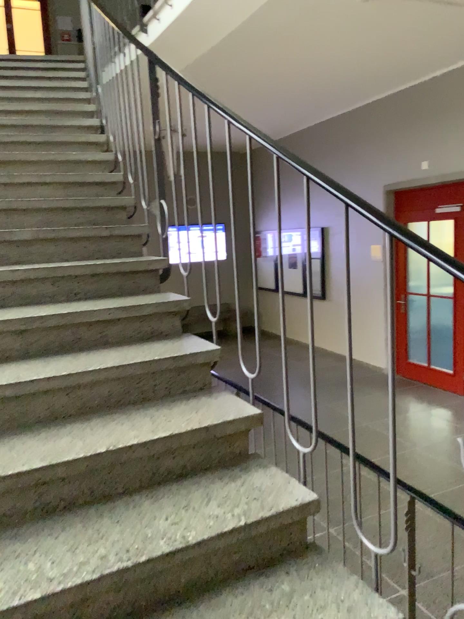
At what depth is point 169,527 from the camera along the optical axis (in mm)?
1296

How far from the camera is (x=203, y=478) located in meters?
1.55

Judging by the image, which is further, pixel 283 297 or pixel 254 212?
pixel 254 212

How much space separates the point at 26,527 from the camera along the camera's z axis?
1336mm

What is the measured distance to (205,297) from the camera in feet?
6.75

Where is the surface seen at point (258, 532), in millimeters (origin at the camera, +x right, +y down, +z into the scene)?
(73, 609, 1362)

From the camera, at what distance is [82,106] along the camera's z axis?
4.17 metres

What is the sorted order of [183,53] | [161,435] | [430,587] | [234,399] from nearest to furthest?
[161,435], [234,399], [430,587], [183,53]

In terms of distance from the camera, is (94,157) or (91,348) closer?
(91,348)

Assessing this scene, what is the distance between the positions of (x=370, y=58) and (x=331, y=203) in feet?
13.0

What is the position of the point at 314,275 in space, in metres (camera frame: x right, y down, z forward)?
(0.22, -0.07, 1.37)

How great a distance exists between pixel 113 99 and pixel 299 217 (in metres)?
2.15

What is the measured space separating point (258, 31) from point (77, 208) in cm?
235

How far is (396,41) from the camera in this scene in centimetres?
432

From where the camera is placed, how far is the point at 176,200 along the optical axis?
2238 millimetres

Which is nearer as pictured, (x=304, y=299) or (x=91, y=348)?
(x=304, y=299)

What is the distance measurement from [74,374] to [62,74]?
13.5ft

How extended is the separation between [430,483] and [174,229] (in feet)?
9.47

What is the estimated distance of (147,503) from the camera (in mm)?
1420

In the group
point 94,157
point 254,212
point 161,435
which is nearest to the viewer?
point 161,435

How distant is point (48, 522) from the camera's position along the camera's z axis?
1352mm

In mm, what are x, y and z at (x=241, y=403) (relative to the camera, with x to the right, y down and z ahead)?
(36, 342, 1736)

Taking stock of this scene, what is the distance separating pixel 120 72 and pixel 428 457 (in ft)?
11.8
